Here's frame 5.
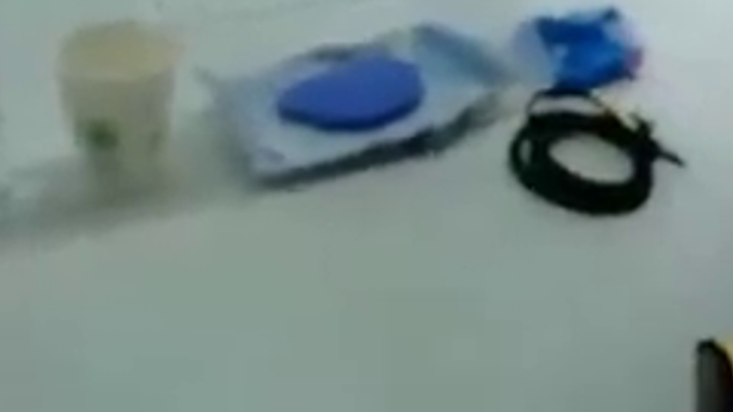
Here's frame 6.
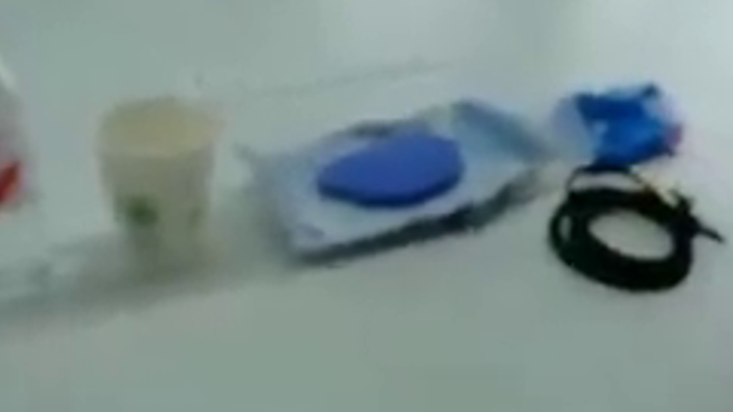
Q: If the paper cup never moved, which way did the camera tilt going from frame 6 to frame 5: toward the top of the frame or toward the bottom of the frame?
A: Toward the bottom of the frame
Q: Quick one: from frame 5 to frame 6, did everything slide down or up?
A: Down
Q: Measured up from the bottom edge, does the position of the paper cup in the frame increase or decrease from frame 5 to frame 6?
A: Decrease
